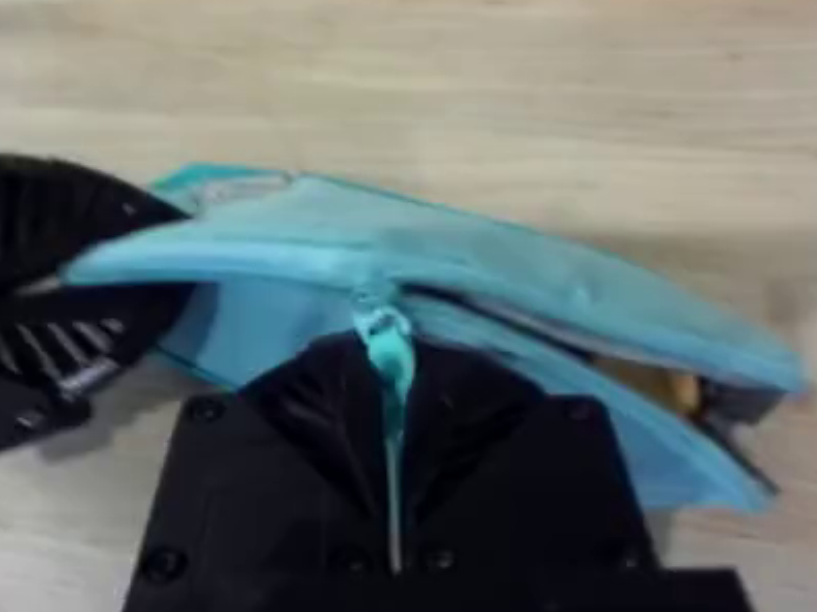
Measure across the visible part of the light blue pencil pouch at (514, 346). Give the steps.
Actual size ≈ 20.5 cm
Edges: (131, 236), (757, 417)
Size in the image = √((757 − 131)² + (417 − 236)²) = 652 px
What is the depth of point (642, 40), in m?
0.278
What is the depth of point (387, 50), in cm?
29.7
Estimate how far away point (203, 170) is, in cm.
29.9
